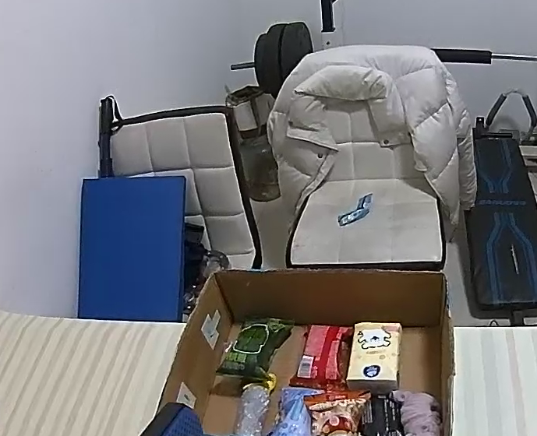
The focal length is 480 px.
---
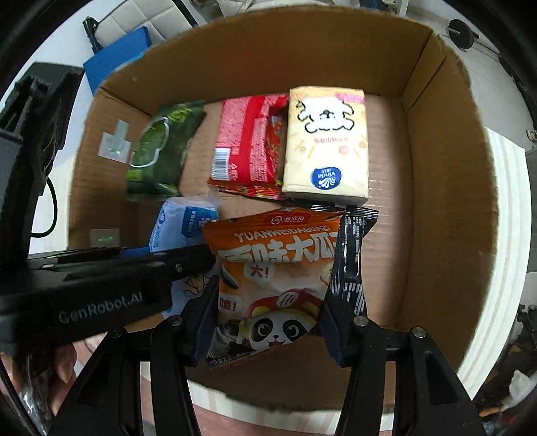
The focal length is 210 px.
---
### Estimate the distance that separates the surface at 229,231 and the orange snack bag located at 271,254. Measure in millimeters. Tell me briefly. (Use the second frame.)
roughly 22 mm

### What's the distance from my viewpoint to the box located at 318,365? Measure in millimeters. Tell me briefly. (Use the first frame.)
It's 606 mm away.

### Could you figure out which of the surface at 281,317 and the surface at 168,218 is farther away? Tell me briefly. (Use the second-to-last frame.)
The surface at 168,218, it's more distant.

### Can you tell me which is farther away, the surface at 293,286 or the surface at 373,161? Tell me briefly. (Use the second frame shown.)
the surface at 373,161

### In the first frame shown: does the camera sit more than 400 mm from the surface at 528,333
yes

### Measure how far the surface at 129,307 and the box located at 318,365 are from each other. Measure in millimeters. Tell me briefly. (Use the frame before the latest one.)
Estimated: 723 mm.

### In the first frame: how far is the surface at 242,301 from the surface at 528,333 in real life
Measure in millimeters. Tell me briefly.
It comes to 429 mm.

